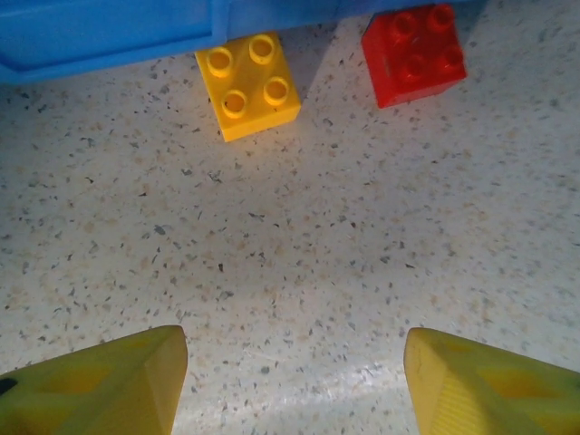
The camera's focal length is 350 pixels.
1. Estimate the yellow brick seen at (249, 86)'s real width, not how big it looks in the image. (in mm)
31 millimeters
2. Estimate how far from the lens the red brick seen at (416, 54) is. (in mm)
135 millimeters
